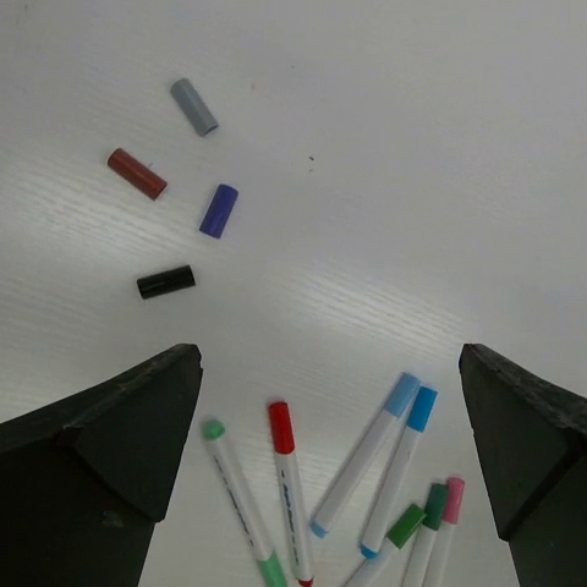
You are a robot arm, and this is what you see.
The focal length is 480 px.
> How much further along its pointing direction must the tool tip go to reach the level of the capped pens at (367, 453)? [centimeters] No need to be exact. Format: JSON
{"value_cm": 4}
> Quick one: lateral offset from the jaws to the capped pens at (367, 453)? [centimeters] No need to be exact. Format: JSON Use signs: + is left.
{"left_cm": -2}
